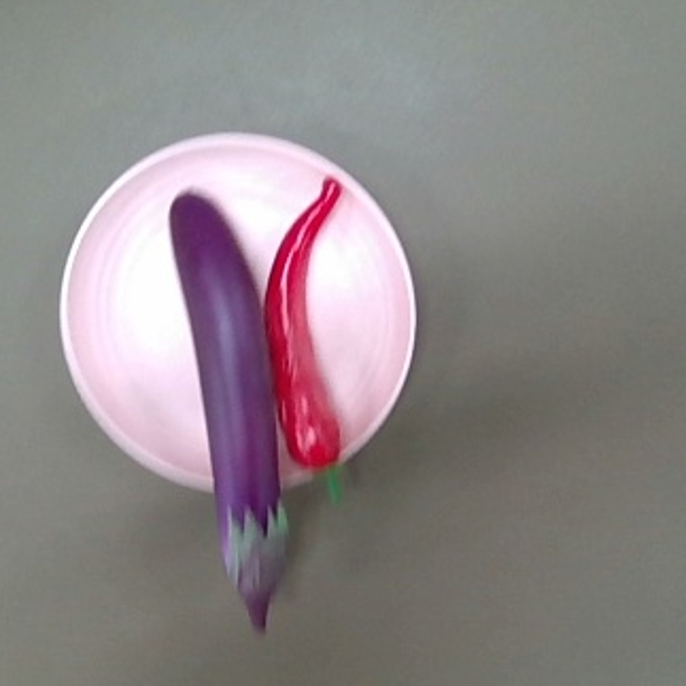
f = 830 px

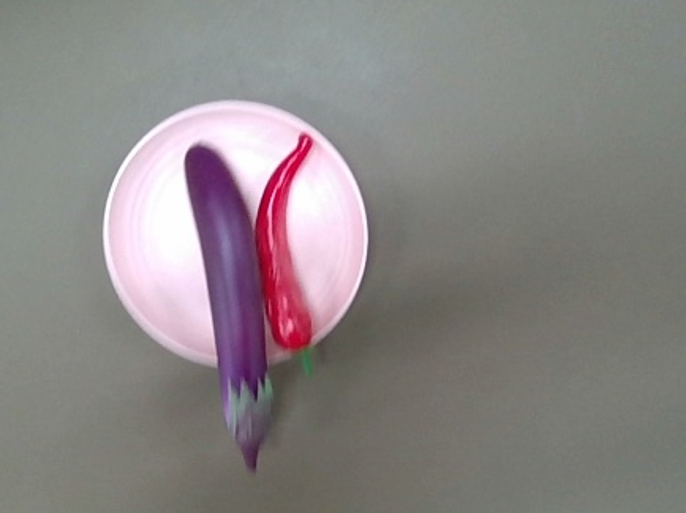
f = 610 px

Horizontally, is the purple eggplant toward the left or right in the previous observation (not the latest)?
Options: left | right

left

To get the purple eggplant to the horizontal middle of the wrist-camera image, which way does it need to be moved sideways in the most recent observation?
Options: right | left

right

